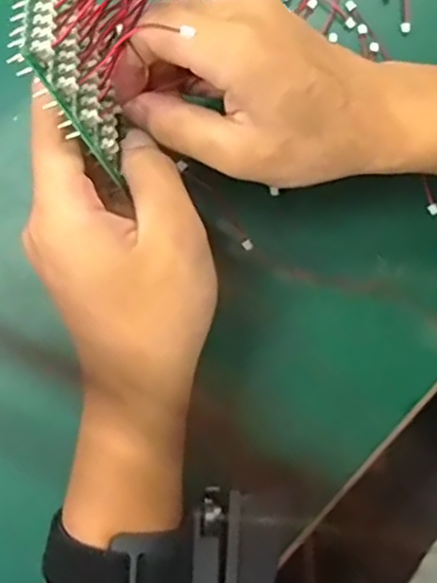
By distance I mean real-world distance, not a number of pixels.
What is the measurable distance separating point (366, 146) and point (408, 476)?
0.32 metres

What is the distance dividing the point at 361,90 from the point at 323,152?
0.098 feet

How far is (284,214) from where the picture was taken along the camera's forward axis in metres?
0.34

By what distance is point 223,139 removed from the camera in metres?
0.27

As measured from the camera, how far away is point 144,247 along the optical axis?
0.842 ft

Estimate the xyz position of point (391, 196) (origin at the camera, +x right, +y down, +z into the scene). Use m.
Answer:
(0.087, -0.049, 0.337)

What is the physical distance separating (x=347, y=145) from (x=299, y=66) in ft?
0.13

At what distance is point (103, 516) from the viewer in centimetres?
27.0

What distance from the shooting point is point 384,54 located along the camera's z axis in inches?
13.23

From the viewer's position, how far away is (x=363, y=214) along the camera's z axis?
0.34m

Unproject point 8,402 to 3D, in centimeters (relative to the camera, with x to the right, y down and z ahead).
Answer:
(-10.1, 5.1, 33.9)

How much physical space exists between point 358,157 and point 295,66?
0.157 ft

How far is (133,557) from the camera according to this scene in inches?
10.32

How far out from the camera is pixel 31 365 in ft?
1.12

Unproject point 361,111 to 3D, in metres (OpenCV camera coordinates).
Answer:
(0.058, -0.073, 0.266)

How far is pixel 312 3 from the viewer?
337 mm
